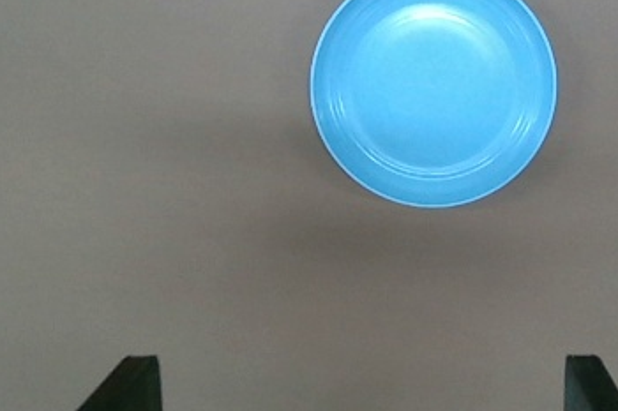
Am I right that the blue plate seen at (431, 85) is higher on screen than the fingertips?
Yes.

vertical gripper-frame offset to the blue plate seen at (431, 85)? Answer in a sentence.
The up/down offset of the blue plate seen at (431, 85) from the tool axis, in the gripper's own frame, is 4.8 cm up.

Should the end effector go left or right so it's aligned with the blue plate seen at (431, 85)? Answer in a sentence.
In this image, the blue plate seen at (431, 85) sits on the gripper's right.

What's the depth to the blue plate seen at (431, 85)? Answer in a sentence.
Seen from the camera, the blue plate seen at (431, 85) lies at a depth of 56.7 cm.

